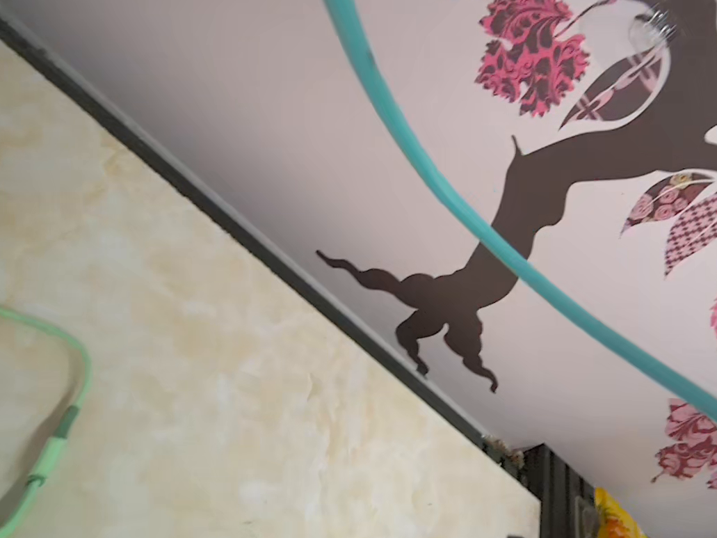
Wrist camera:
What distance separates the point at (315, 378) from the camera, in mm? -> Somewhere near 415 mm.
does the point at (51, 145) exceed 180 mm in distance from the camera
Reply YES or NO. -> YES
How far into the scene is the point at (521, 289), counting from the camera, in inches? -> 17.8 in or so.
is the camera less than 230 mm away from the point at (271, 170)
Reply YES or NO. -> NO
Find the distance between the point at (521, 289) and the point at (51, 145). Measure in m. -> I get 0.403 m.
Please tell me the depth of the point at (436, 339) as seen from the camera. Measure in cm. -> That's 52.1 cm.
